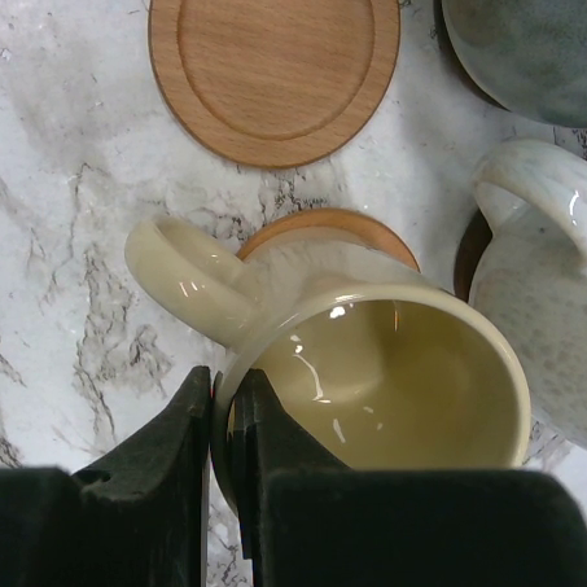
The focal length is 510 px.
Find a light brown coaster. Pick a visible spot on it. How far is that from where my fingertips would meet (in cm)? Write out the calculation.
Where the fingertips would meet: pixel (227, 376), depth ≈ 14.9 cm
Light brown coaster: pixel (333, 223), depth ≈ 20.6 cm
Forward = object depth - fingertip depth = 20.6 - 14.9 = 5.7 cm
Right of the fingertips ≈ 4.0 cm
Down from the fingertips ≈ -5.4 cm
Total distance = sqrt(forward^2 + right^2 + down^2) = sqrt(5.7^2 + 4.0^2 + (-5.4)^2) = 8.8 cm
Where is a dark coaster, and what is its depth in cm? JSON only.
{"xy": [465, 266], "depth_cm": 22.0}
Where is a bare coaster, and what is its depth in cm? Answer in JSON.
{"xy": [275, 71], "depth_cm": 18.4}
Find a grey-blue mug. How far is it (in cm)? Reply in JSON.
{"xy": [560, 46], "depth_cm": 12.4}
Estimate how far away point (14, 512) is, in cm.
3.3
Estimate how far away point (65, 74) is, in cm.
18.4
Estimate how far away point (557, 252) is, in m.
0.16
